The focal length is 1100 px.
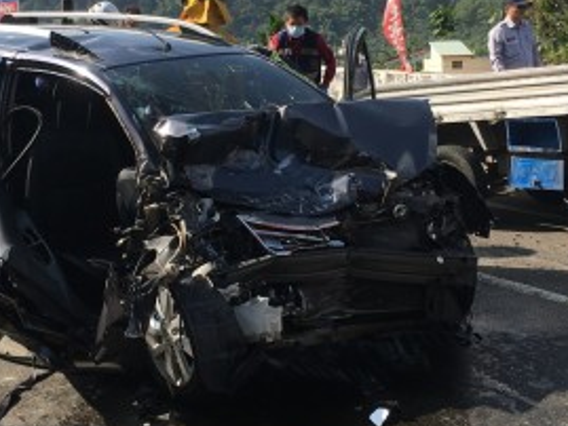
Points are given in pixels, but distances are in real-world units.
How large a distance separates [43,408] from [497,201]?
5.92 meters

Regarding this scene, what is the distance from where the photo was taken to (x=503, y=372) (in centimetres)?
568

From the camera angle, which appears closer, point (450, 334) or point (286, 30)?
point (450, 334)

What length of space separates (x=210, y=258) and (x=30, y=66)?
5.53ft

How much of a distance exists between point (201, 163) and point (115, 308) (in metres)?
0.77

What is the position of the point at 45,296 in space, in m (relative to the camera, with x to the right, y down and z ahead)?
(-1.16, 0.40, 5.32)

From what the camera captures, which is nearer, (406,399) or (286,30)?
(406,399)

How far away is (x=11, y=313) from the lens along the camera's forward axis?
17.3 feet

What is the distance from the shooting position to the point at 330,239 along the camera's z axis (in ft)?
16.2

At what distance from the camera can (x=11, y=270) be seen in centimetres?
525

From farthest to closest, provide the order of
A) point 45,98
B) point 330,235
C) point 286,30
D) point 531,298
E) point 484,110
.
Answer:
point 286,30
point 484,110
point 531,298
point 45,98
point 330,235

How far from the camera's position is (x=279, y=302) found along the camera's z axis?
479 cm

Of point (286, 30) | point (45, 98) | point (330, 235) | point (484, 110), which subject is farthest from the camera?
point (286, 30)

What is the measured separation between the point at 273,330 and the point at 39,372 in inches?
65.0

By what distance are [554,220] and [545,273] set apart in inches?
74.5

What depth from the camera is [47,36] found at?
6.05 metres

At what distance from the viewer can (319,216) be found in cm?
498

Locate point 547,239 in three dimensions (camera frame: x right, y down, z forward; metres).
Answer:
(2.12, 0.21, 8.95)

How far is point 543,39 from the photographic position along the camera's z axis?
77.1 feet

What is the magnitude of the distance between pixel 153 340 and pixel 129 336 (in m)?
0.11

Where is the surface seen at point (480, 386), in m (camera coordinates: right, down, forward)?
(0.96, 0.85, 5.48)

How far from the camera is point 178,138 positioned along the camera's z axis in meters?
4.99
